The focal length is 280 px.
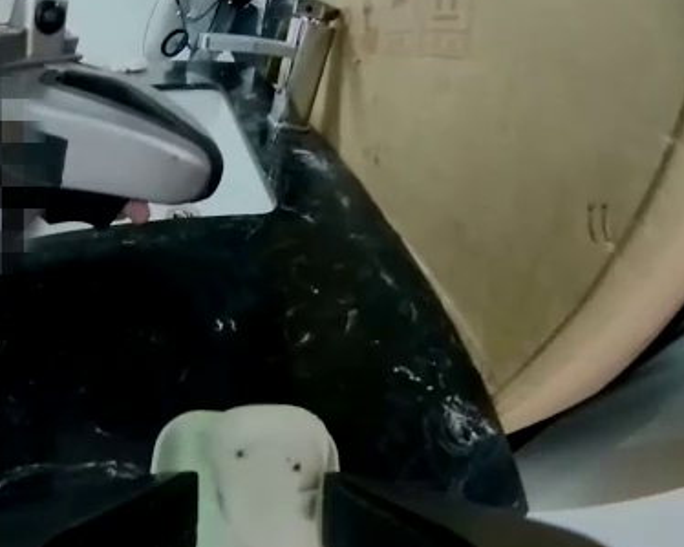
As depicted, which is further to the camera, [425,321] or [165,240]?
[425,321]

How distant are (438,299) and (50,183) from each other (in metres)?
0.258

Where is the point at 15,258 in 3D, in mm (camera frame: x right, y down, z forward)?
(-227, -27, 113)

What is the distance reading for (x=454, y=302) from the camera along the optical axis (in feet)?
0.746

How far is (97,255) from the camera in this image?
14.5 centimetres

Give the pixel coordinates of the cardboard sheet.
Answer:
[578,147]

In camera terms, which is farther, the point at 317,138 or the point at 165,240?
the point at 317,138

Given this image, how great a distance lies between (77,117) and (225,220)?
152 mm

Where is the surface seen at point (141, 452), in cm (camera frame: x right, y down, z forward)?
(-9.0, 8.2, 8.7)

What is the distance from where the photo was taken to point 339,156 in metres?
0.364

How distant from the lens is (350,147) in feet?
1.127

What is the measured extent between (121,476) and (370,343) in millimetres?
166

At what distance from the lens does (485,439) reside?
0.565 ft

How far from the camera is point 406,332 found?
0.205 meters

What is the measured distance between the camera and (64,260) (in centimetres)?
13.1

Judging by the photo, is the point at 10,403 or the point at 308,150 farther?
the point at 308,150

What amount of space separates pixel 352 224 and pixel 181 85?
0.475 metres

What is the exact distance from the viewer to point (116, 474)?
2.94 inches
